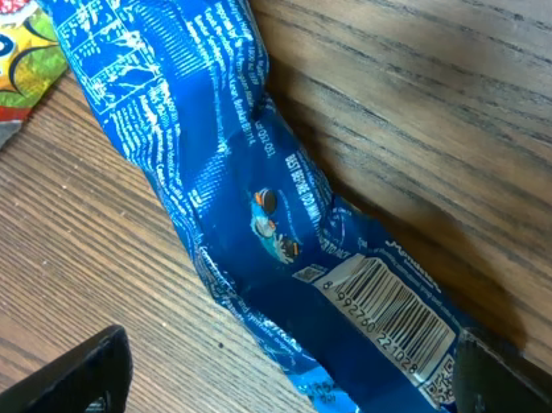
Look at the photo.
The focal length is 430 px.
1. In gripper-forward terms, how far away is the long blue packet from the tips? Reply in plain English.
Looks like 1 cm.
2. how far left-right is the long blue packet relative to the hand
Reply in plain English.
It's 1 cm right.
